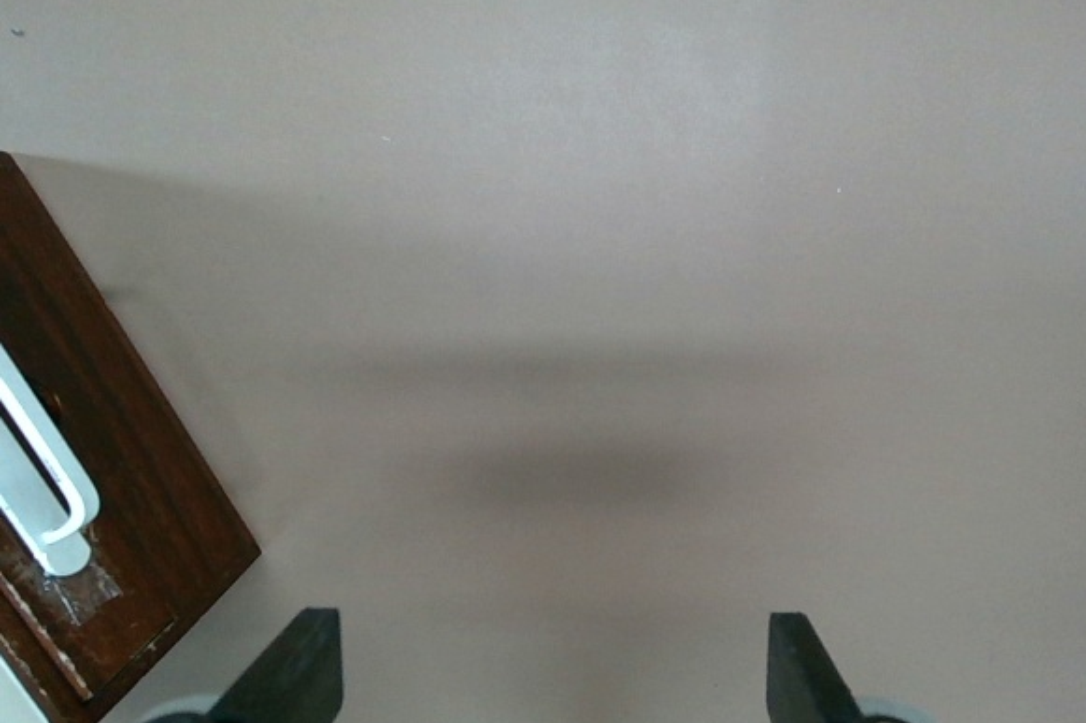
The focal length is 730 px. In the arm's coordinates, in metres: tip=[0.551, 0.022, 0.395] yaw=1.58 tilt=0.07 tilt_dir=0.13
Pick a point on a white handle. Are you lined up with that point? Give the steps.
White handle: at (77, 488)
Spot straight below the gripper: (579, 299)
Offset right in the picture: about -0.281 m
Offset up in the picture: about -0.077 m
Picture right, in the arm's axes = (cos(yaw), sin(yaw)) = (cos(1.58), sin(1.58)) = (-0.009, 1.000)
Picture up, in the arm's axes = (-sin(yaw), cos(yaw)) = (-1.000, -0.009)
Move = offset right * picture right + offset up * picture up = -0.281 * (-0.009, 1.000) + (-0.077) * (-1.000, -0.009) = (0.080, -0.280) m
Target = tip + move = (0.551, 0.022) + (0.080, -0.280) = (0.631, -0.258) m
Distance to move = sqrt(0.080^2 + (-0.280)^2) = 0.291 m
Lined up (within 0.02 m)? 0.291 >= 0.02, so no
